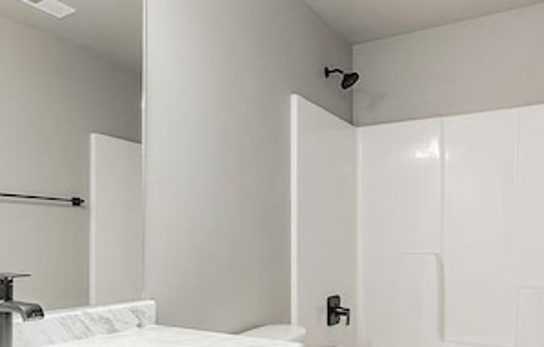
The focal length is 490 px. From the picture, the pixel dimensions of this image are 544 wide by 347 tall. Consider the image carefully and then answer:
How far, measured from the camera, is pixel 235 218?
6.36 ft

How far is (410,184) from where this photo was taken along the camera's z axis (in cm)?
280

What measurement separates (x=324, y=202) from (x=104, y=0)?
1.48 meters

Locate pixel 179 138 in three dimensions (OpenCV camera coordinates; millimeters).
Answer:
(-317, -107, 1707)

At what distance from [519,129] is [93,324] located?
7.39 feet

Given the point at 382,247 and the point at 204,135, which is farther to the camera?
the point at 382,247

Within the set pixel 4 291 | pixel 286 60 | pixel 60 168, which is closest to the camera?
pixel 4 291

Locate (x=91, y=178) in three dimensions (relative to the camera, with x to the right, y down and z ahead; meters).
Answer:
(-0.52, 0.02, 1.43)

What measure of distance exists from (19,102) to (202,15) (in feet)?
2.70

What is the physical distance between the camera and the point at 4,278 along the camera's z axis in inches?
42.4

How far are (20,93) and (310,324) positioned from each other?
1633mm

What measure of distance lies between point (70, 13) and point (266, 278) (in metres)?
1.25

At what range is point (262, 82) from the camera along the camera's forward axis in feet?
7.26

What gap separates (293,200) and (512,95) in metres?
1.36

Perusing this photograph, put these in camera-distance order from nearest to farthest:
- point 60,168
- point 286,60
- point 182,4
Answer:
1. point 60,168
2. point 182,4
3. point 286,60

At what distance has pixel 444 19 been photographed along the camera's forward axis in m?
2.85

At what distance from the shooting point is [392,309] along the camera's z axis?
9.02ft

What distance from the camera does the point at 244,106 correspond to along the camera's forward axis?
2.07 metres

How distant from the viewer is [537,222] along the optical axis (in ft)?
8.03

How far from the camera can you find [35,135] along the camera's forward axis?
1315mm

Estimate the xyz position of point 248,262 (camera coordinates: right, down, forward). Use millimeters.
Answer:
(-98, 378, 1992)

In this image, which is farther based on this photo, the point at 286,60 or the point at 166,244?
the point at 286,60

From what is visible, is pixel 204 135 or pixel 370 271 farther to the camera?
pixel 370 271
